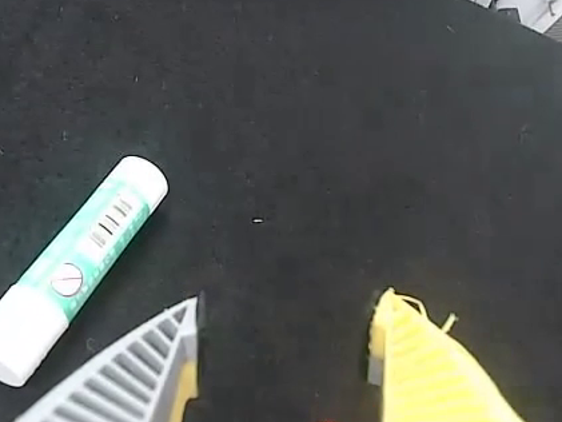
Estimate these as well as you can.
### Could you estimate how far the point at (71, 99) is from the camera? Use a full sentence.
The distance between the lens and the point at (71, 99) is 9.6 in.

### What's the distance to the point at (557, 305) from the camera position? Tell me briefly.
The point at (557, 305) sits 11.2 in from the camera.

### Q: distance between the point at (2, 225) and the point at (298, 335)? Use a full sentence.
The point at (298, 335) lies at a distance from the point at (2, 225) of about 4.5 in.

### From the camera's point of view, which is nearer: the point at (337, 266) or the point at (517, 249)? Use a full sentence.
For the point at (337, 266) versus the point at (517, 249), closer to the camera is the point at (337, 266).

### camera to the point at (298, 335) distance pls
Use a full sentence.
Looking through the camera, the point at (298, 335) is about 9.0 in away.

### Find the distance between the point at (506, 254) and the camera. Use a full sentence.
Along the camera's viewing axis, the point at (506, 254) is 11.3 in out.

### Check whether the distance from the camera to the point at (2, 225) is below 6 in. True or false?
False

